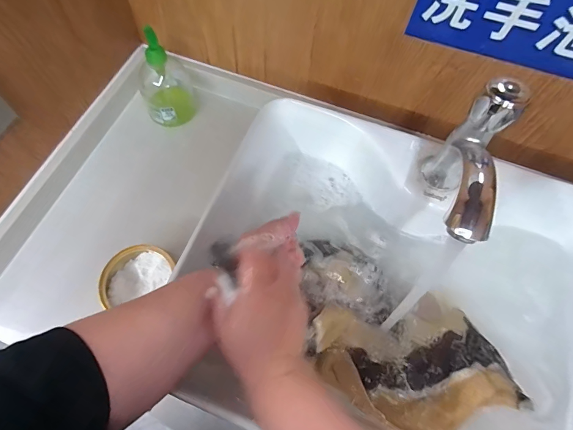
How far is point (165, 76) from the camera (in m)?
0.527
